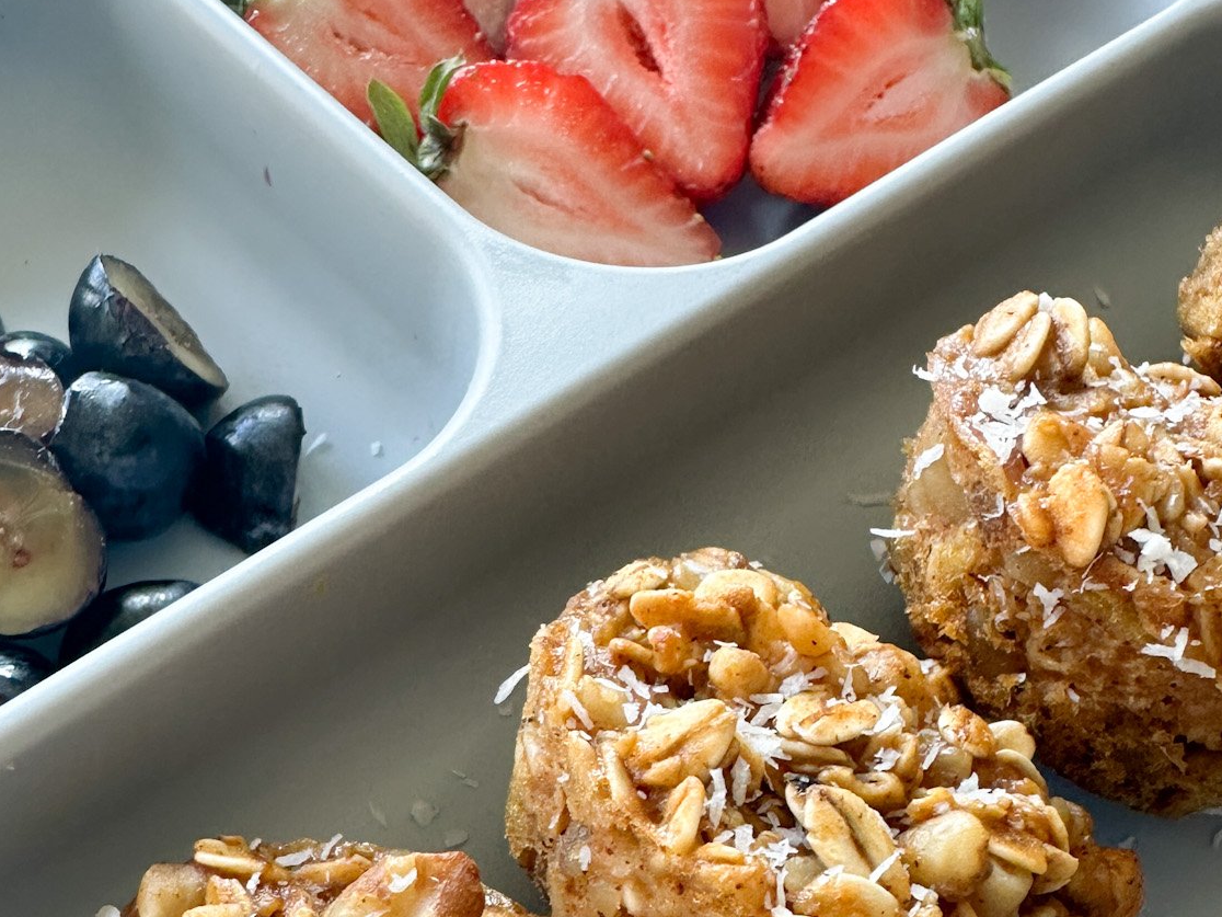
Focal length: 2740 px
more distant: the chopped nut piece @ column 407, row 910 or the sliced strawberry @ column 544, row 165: The sliced strawberry.
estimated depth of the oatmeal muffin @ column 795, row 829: 204mm.
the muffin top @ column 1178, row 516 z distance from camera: 217mm.
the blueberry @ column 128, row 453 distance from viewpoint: 241mm.
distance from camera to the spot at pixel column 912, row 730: 211mm.
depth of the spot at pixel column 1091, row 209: 275mm.
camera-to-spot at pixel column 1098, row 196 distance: 275mm.
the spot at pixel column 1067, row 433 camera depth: 220mm.
